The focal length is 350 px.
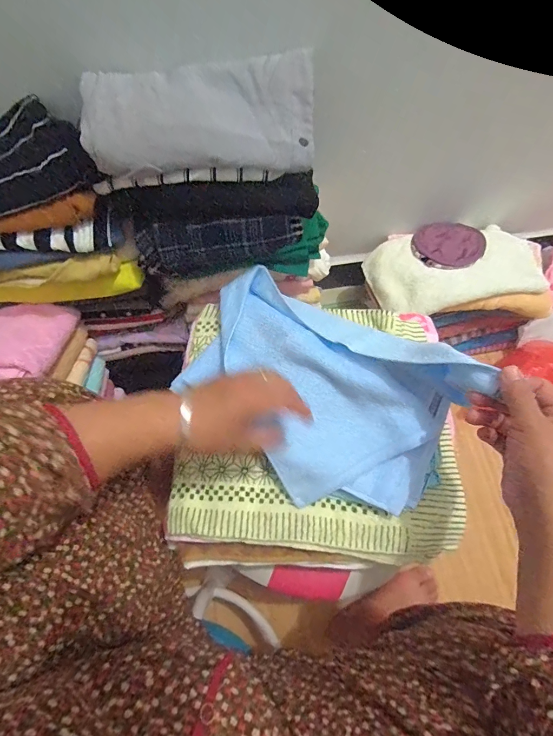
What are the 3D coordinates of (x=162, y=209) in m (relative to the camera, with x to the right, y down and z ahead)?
(-0.150, -0.208, 0.458)

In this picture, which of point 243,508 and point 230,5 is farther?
point 230,5

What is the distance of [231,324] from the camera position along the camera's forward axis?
47.8 centimetres

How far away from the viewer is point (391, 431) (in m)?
0.410

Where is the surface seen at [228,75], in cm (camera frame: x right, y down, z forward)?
(-5.7, -34.7, 41.5)

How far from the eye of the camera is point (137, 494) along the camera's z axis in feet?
1.341

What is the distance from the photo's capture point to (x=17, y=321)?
1.787 feet

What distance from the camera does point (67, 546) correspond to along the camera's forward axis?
1.083ft

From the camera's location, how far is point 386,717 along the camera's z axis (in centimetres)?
31.0

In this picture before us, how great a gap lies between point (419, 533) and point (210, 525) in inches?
9.55

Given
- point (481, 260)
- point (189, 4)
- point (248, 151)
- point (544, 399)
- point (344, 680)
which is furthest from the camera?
point (481, 260)

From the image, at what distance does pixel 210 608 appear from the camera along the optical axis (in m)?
0.674

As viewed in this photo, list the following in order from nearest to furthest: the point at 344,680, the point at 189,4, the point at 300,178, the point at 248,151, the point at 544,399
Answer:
the point at 544,399
the point at 344,680
the point at 248,151
the point at 300,178
the point at 189,4

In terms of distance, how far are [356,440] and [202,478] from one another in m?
0.196

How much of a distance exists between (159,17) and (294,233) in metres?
0.424

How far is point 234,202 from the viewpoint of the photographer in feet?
1.516

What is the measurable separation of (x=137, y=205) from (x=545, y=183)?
2.973 feet

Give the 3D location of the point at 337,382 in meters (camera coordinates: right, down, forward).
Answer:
(0.073, 0.018, 0.416)

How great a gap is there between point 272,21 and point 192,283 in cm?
46.6

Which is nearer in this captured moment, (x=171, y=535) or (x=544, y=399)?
(x=544, y=399)

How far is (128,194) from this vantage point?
1.469 ft

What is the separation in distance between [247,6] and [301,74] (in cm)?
29.3

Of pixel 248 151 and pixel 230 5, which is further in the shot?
pixel 230 5
